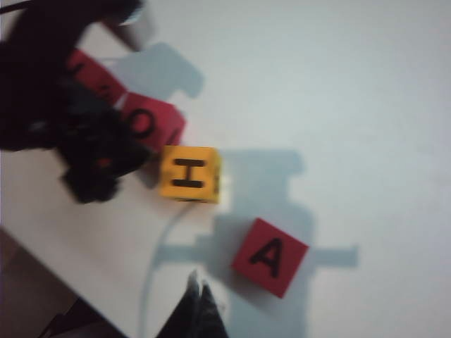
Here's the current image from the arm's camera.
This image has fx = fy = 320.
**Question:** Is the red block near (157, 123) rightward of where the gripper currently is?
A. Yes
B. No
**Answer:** B

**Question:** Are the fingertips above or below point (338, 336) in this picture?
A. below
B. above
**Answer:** B

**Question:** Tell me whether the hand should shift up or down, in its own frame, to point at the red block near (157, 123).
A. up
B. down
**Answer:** B

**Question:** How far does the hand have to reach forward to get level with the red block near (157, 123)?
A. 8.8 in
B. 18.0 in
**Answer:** A

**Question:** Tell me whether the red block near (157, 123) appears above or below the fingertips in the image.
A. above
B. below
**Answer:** A

